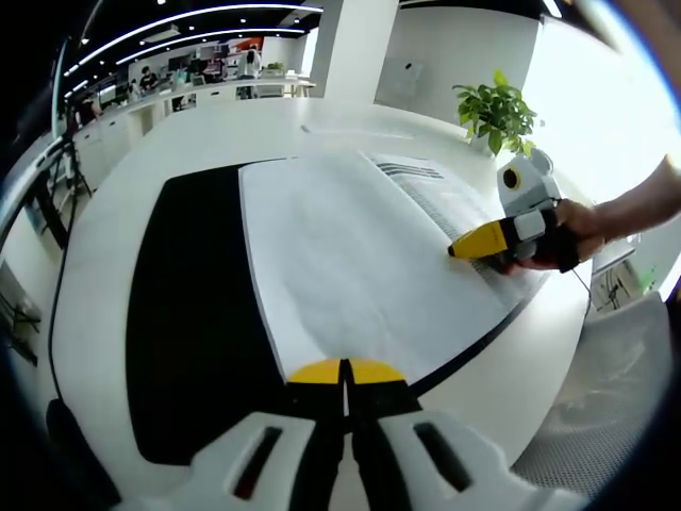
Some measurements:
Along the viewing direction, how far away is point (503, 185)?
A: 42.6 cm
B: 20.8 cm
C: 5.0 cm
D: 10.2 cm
B: 20.8 cm
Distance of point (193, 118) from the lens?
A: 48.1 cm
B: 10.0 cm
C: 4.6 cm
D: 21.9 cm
A: 48.1 cm
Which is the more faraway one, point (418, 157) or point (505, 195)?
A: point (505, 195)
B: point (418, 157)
B: point (418, 157)
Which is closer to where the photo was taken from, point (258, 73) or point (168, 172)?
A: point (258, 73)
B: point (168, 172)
B: point (168, 172)
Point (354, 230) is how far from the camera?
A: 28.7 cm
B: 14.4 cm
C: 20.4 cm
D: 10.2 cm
C: 20.4 cm
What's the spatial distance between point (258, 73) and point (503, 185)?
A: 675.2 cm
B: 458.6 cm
B: 458.6 cm
